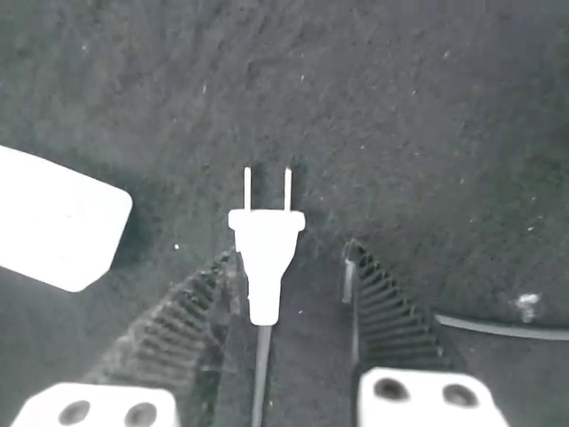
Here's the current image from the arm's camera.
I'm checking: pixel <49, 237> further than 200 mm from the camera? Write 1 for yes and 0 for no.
0
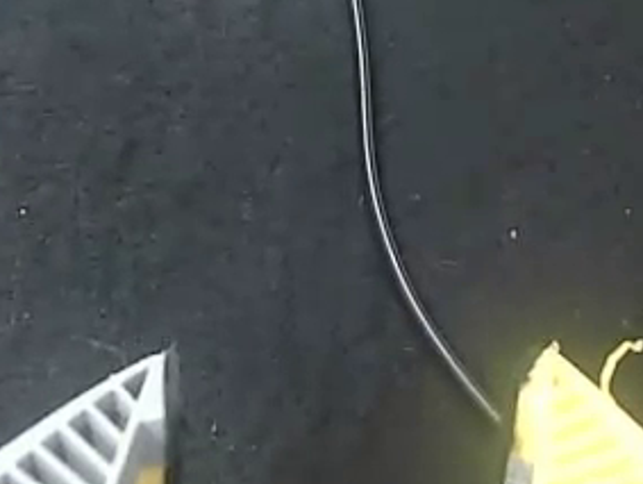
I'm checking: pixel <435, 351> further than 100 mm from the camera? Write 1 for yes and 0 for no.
1
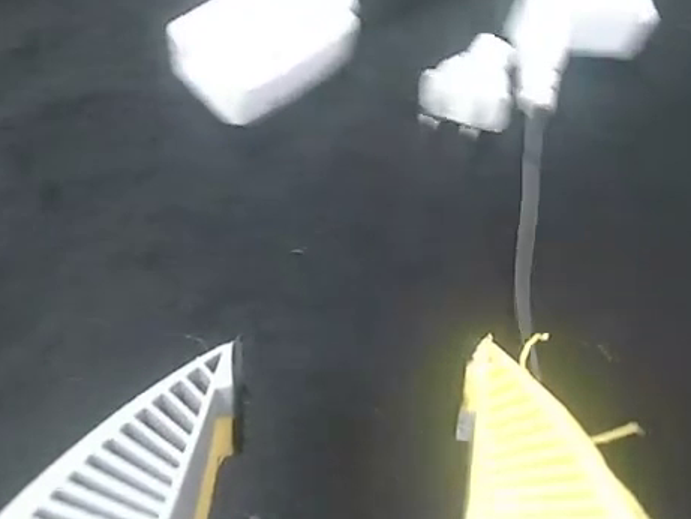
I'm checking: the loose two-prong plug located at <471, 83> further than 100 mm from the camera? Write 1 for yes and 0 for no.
1
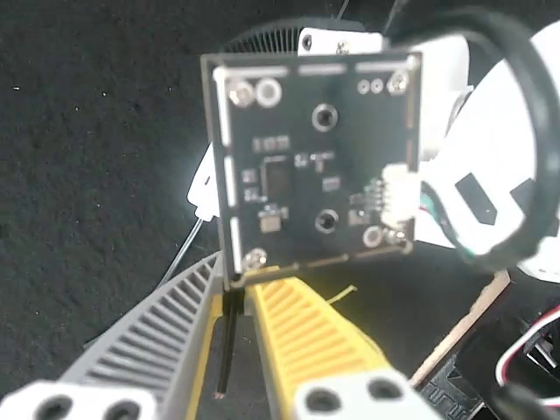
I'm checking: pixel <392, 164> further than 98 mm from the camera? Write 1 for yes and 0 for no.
0
